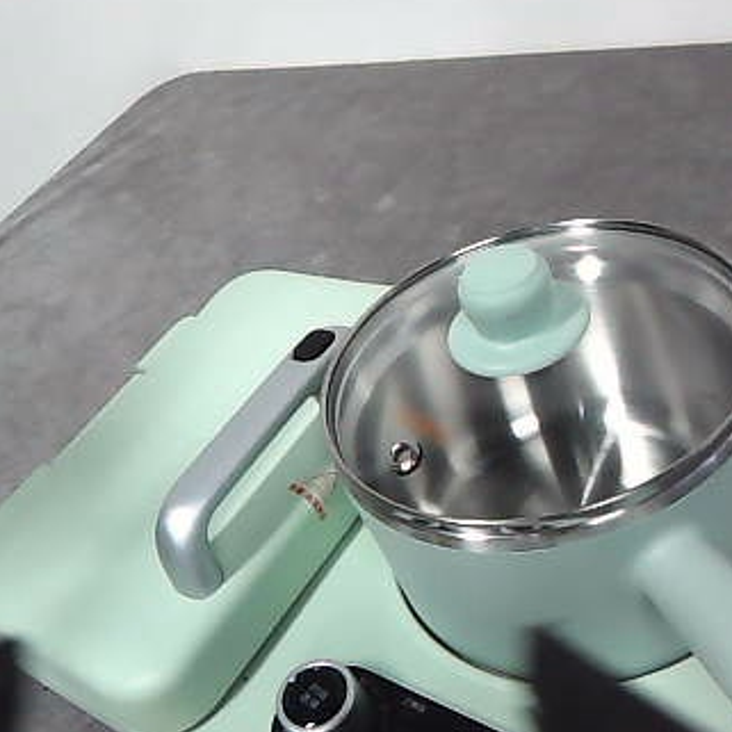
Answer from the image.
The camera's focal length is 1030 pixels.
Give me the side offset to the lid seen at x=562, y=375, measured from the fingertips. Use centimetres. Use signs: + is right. +9.8
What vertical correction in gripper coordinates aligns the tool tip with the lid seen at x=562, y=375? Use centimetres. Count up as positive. -4.0
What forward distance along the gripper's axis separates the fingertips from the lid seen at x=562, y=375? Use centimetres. 22.4
